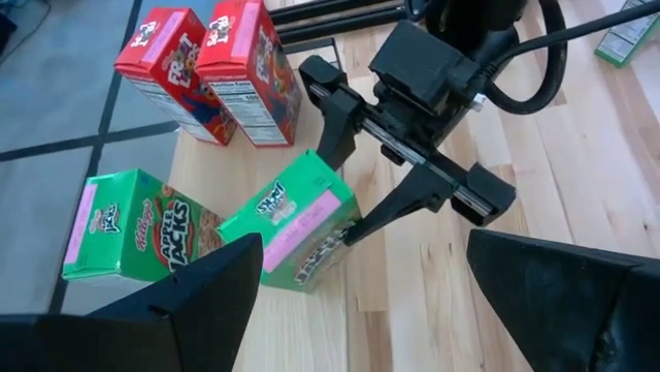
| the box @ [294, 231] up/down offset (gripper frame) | Down by 2.8 centimeters |
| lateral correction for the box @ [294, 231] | Left |
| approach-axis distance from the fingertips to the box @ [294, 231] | 6.5 centimeters |
